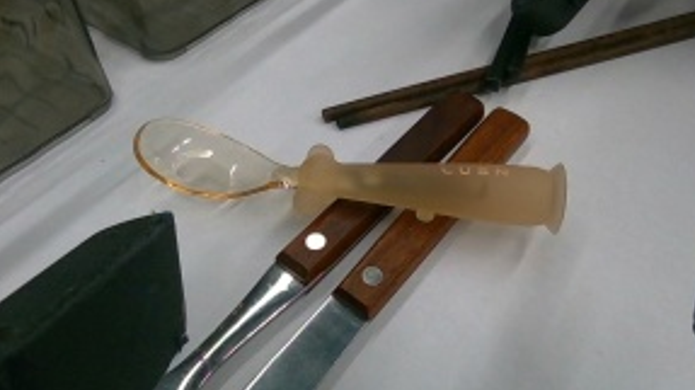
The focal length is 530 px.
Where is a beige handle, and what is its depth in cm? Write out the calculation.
Position in the image: (512, 195)
Endpoints: (298, 177), (564, 199)
Span in the image = sqrt((564 - 298)^2 + (199 - 177)^2) = 267 px
Real span ≈ 7.8 cm
Distance = focal length * real span / span in the image = 530 * 7.8 / 267 = 15.5 cm
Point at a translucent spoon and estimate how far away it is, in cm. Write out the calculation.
Position in the image: (190, 156)
Endpoints: (137, 153), (565, 204)
Span in the image = sqrt((565 - 137)^2 + (204 - 153)^2) = 431 px
Real span ≈ 12.6 cm
Distance = focal length * real span / span in the image = 530 * 12.6 / 431 = 15.5 cm
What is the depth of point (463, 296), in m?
0.156
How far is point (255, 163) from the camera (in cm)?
16.8
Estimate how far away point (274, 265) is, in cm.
15.2
